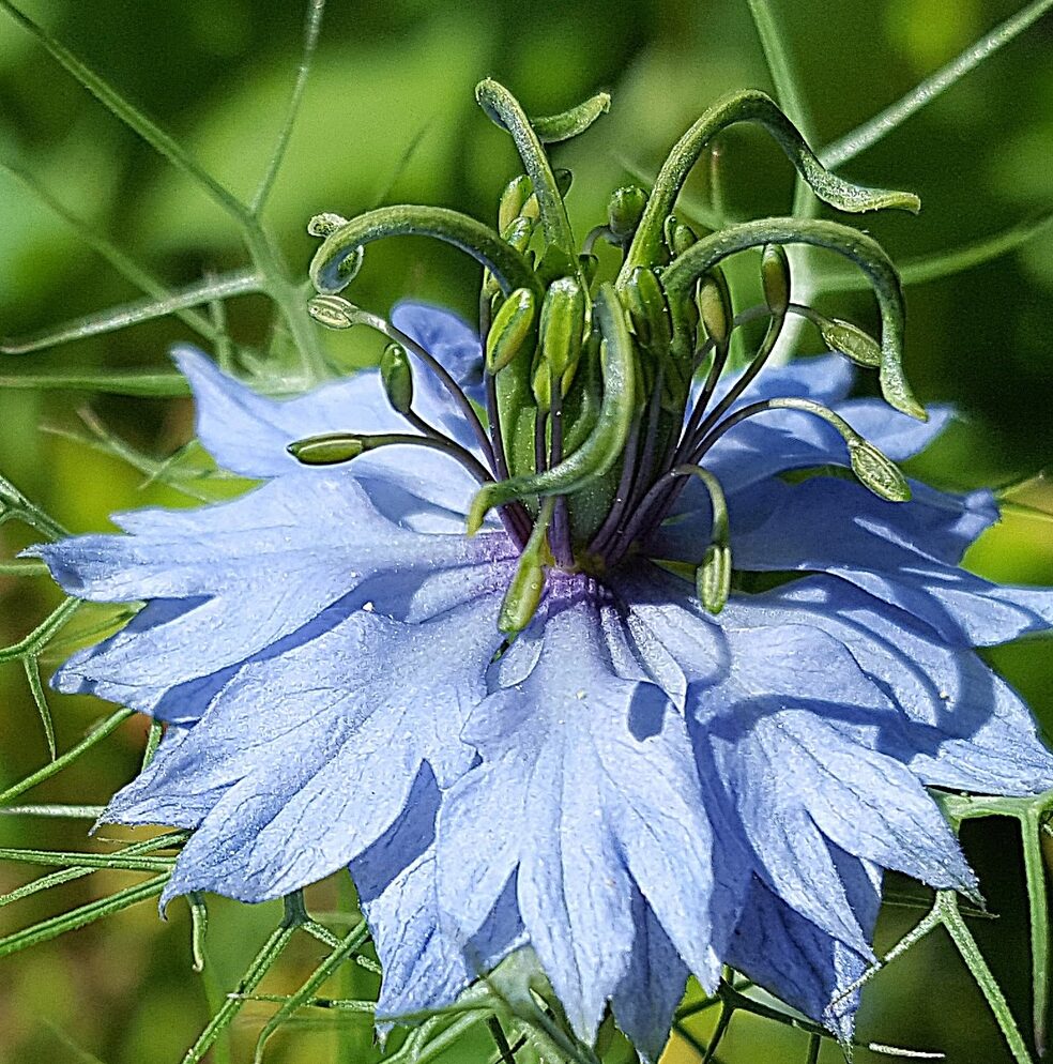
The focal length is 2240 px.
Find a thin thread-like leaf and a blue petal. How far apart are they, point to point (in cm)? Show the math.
Thin thread-like leaf: at (311, 985), depth: about 8.7 cm
Blue petal: at (244, 576), depth: about 8.9 cm
Offset across the image: about 1.6 cm
Depth offset = 8.9 - 8.7 = 0.2 cm
Straight-line distance = sqrt(offset across the image^2 + depth offset^2) = sqrt(1.6^2 + 0.2^2) = 1.6 cm
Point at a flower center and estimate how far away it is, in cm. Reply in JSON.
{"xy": [611, 350], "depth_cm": 8.4}
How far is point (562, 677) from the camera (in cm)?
8.6
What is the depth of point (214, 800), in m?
0.09
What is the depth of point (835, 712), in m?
0.09
